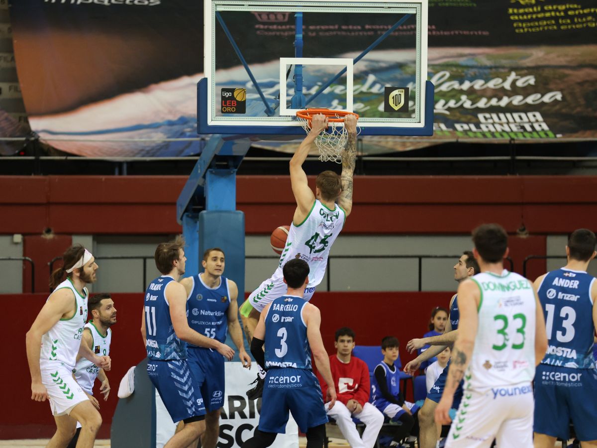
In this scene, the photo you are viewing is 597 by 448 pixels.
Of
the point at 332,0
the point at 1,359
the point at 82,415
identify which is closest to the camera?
the point at 82,415

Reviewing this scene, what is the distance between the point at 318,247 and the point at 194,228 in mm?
8056

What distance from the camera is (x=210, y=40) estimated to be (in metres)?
15.6

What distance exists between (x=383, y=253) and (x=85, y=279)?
14.5 metres

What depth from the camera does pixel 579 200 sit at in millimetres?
27645

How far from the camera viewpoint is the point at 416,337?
24.8 meters

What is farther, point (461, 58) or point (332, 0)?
point (461, 58)

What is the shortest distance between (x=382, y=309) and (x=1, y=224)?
21.1 ft

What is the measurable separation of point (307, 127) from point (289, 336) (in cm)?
239

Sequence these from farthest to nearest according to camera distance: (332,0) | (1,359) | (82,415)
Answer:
(1,359) → (332,0) → (82,415)

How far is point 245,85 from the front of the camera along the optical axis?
15.9 metres

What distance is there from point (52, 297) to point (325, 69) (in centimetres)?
403

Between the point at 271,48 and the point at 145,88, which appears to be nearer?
the point at 271,48

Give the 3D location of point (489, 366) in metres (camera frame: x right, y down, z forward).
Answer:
(1.14, 0.85, 10.06)

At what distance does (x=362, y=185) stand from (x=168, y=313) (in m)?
13.0

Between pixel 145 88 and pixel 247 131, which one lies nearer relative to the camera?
pixel 247 131

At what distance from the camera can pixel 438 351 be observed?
16.1 metres

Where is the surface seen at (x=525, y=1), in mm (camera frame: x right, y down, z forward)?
(3839, -3772, 28647)

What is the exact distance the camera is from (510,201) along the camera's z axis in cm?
2764

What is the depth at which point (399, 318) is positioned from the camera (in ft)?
82.3

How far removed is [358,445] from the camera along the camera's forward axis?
60.8ft

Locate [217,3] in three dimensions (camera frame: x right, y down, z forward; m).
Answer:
(-0.75, -2.06, 15.77)

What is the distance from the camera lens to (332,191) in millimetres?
14458
